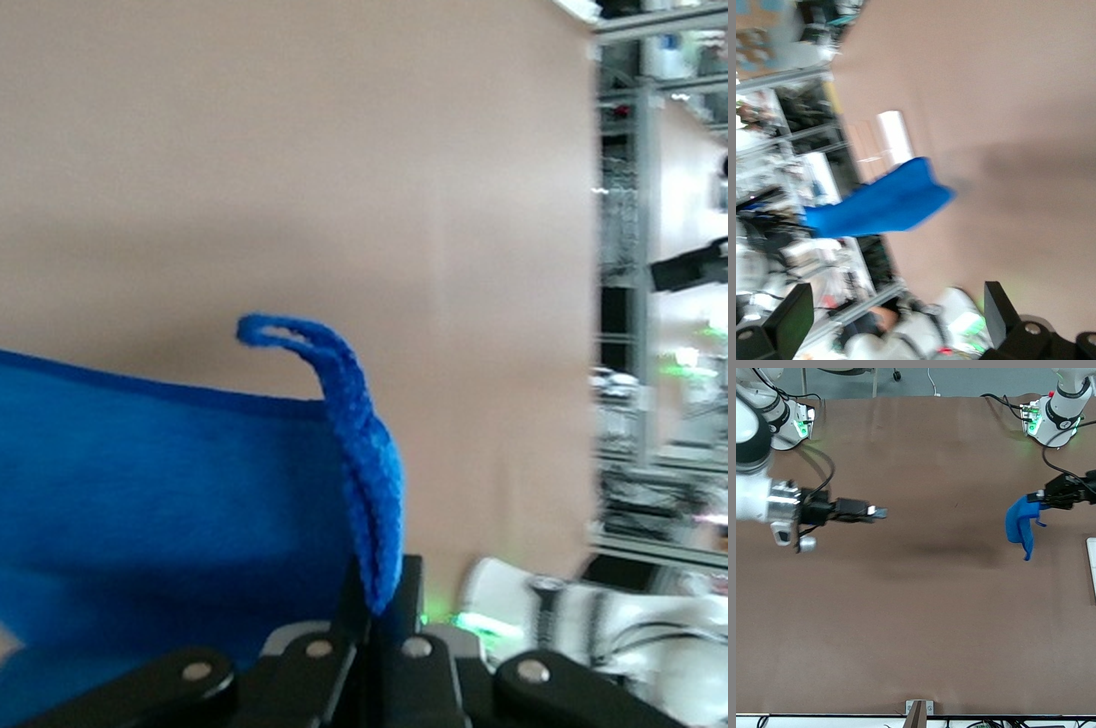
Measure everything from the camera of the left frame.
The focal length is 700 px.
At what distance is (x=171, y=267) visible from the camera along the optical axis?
0.570 metres

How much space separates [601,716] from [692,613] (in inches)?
34.29

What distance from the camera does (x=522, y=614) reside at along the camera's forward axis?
100.8 centimetres

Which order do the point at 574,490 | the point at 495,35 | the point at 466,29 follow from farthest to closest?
the point at 574,490
the point at 495,35
the point at 466,29

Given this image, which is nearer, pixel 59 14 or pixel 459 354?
pixel 59 14

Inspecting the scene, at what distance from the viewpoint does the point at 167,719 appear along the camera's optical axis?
0.105 metres

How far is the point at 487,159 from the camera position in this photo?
3.423 ft

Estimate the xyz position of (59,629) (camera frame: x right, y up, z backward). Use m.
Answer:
(-0.080, -0.070, -0.194)

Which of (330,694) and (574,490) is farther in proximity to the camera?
(574,490)

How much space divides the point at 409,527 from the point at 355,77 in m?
0.542

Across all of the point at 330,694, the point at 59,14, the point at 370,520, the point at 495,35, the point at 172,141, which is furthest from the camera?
the point at 495,35

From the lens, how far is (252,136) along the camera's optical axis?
63.7 cm

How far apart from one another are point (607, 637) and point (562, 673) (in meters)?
0.863

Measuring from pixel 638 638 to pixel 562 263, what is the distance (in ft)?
2.405

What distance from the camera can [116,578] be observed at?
0.193 metres

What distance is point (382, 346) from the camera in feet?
2.711

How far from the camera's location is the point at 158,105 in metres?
0.553

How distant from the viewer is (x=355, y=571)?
0.498ft

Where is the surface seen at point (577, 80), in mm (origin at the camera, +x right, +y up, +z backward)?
(432, 576, -1381)

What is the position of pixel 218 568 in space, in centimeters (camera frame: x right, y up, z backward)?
(-3.7, -5.3, -18.6)

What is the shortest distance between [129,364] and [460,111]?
2.067 ft

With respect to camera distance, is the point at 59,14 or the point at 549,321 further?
the point at 549,321

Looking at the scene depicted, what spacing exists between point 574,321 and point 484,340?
1.459 ft
